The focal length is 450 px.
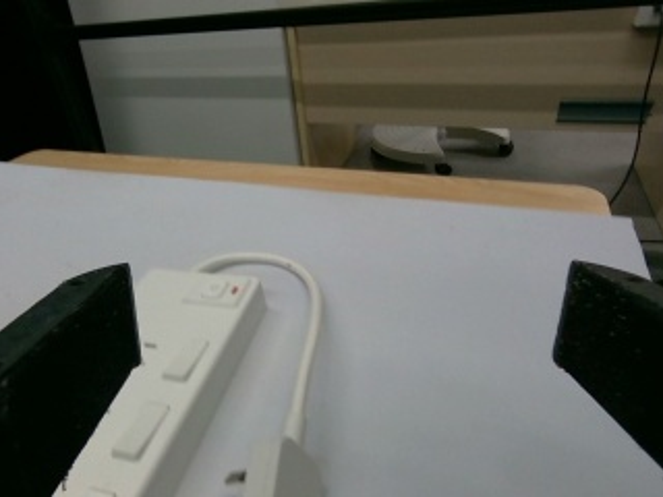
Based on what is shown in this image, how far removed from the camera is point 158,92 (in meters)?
1.583

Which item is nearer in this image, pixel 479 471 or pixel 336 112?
pixel 479 471

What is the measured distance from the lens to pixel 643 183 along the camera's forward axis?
5.373ft

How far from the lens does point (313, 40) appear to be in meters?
1.394

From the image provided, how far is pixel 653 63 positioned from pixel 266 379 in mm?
1367

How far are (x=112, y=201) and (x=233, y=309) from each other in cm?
27.6

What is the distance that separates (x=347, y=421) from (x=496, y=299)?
13.3cm

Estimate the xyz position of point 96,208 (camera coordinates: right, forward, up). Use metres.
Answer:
(-0.247, 0.457, 0.042)

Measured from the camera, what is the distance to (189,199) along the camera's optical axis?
45.6 centimetres

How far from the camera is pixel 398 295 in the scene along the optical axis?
31.0 cm

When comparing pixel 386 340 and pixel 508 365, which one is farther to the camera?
pixel 386 340

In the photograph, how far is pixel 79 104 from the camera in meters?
1.436

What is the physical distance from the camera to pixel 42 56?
129.2 cm

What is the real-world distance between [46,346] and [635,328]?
0.096 metres

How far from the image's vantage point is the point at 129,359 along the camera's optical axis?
90 mm

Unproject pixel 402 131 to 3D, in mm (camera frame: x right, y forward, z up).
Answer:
(309, 1991, 513)

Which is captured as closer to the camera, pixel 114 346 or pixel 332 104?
pixel 114 346

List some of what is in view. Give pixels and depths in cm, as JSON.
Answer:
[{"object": "strip", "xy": [187, 363], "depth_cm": 23.4}]
